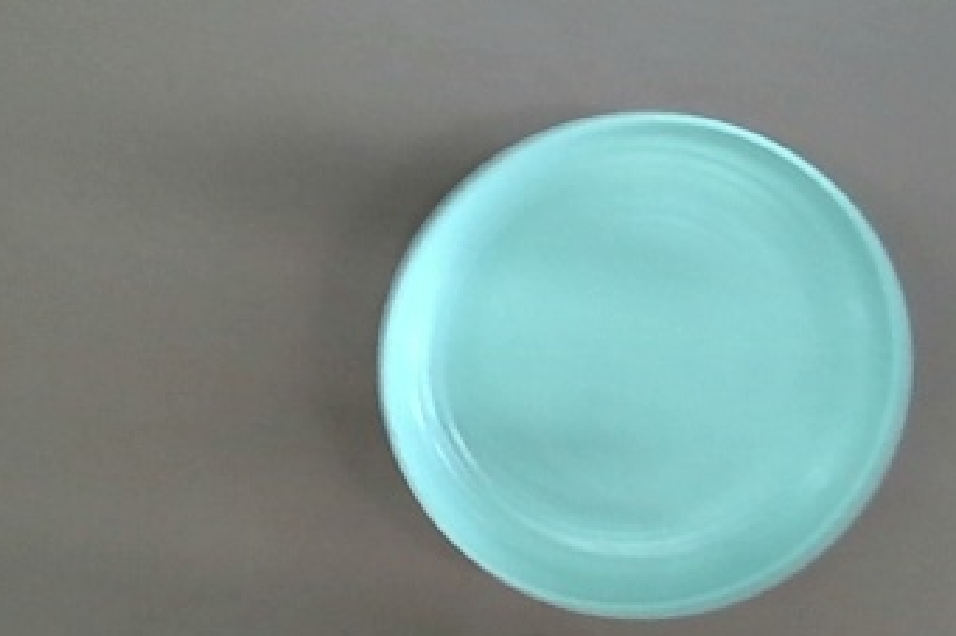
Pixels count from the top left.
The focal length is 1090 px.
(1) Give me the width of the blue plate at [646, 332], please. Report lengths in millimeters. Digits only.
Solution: 197
